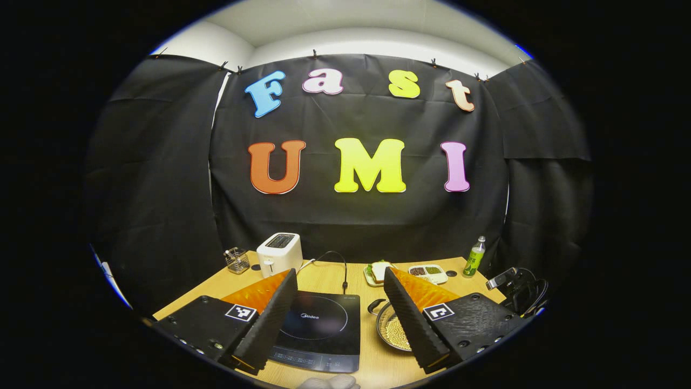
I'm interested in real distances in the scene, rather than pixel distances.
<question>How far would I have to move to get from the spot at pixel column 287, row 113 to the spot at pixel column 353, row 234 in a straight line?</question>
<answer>The segment joining the spot at pixel column 287, row 113 and the spot at pixel column 353, row 234 has a length of 0.761 metres.</answer>
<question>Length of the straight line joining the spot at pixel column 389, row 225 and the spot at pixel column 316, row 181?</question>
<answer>A string stretched from the spot at pixel column 389, row 225 to the spot at pixel column 316, row 181 would measure 0.412 metres.</answer>
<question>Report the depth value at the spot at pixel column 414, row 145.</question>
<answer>The estimated depth of the spot at pixel column 414, row 145 from the camera is 0.767 metres.</answer>
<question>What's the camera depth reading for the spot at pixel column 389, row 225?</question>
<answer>In this image, the depth of the spot at pixel column 389, row 225 is roughly 0.779 metres.</answer>
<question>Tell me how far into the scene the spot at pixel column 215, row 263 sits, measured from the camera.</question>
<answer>The distance between the lens and the spot at pixel column 215, row 263 is 0.689 metres.</answer>
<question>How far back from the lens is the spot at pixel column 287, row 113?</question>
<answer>The range from the camera to the spot at pixel column 287, row 113 is 0.755 metres.</answer>
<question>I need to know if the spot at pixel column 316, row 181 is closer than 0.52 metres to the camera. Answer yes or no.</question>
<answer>No</answer>
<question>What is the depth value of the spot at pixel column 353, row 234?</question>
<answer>The spot at pixel column 353, row 234 has a depth from the camera of 0.787 metres.</answer>
